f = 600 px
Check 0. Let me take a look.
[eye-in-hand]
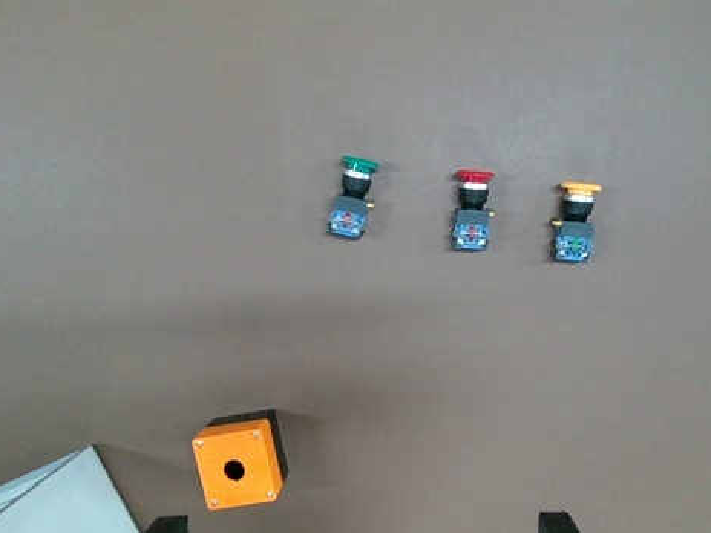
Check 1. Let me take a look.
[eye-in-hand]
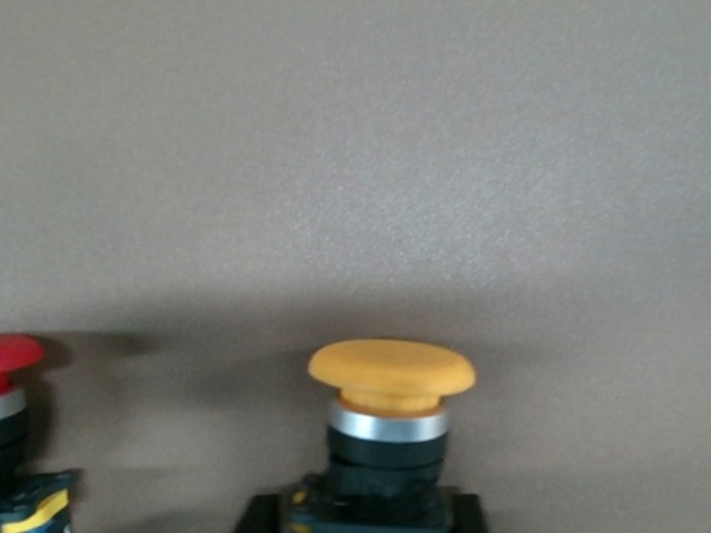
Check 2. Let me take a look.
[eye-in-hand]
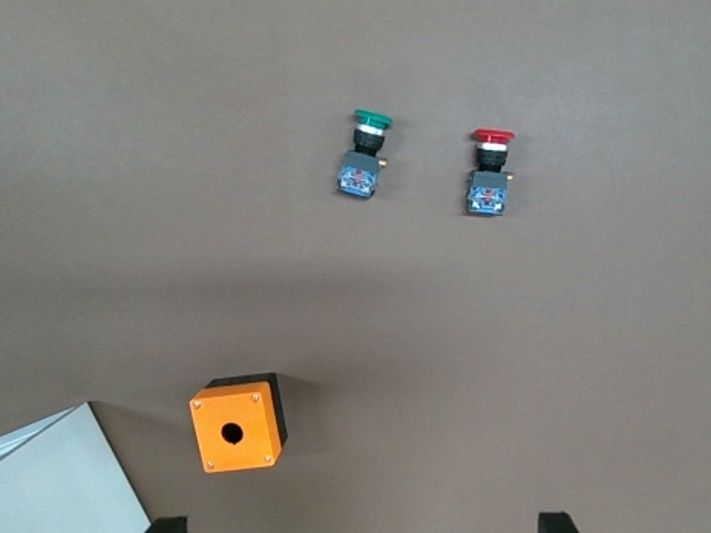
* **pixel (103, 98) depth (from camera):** 611mm
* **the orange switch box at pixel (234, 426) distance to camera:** 593mm
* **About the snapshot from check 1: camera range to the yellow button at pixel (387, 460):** 138mm
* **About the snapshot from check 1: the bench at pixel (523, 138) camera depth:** 160mm
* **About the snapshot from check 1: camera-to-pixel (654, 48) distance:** 158mm
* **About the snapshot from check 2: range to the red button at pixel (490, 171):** 557mm
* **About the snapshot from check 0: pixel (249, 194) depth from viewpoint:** 629mm
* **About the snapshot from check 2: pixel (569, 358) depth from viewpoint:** 594mm
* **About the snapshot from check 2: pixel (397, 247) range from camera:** 599mm
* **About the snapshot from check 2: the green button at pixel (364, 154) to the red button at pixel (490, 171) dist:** 120mm
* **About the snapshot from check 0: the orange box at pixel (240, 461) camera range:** 594mm
